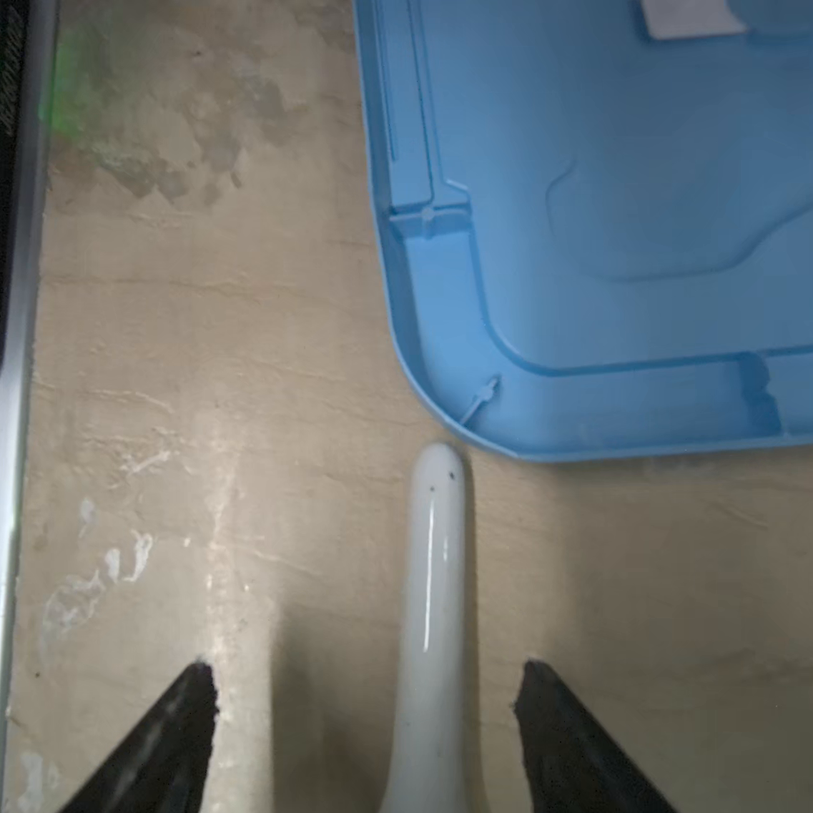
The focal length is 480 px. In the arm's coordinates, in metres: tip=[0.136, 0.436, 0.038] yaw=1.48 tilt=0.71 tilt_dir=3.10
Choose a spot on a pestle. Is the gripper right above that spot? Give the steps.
Pestle: at (434, 580)
Going straight down, the gripper lands at: (367, 670)
Gap right in the image ≈ 0.015 m
Gap up in the image ≈ 0.020 m
Image right, in the arm's axes = (cos(yaw), sin(yaw)) = (cos(1.48), sin(1.48)) = (0.091, 0.996)
Image up, in the arm's axes = (-sin(yaw), cos(yaw)) = (-0.996, 0.091)
Move = gap right * image right + gap up * image up = 0.015 * (0.091, 0.996) + 0.020 * (-0.996, 0.091) = (-0.019, 0.017) m
Goal = tip + move = (0.136, 0.436) + (-0.019, 0.017) = (0.117, 0.453) m
Distance to move = sqrt((-0.019)^2 + 0.017^2) = 0.025 m
Lined up (within 0.02 m)? 0.025 >= 0.02, so no
